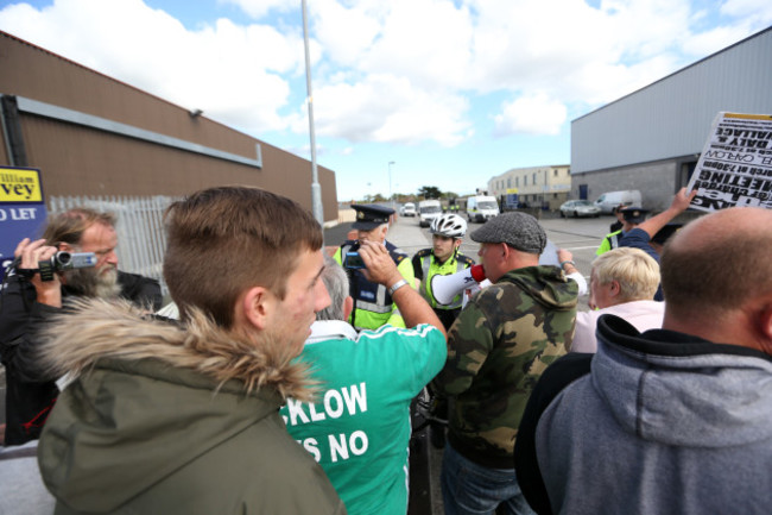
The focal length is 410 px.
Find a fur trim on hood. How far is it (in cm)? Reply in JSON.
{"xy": [169, 346], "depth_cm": 69.3}
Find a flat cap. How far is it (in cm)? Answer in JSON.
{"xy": [513, 232], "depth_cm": 139.8}
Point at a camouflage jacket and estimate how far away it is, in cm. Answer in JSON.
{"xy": [504, 357], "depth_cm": 130.4}
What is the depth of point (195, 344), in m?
0.720
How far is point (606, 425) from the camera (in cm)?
79.0
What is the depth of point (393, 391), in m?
0.983
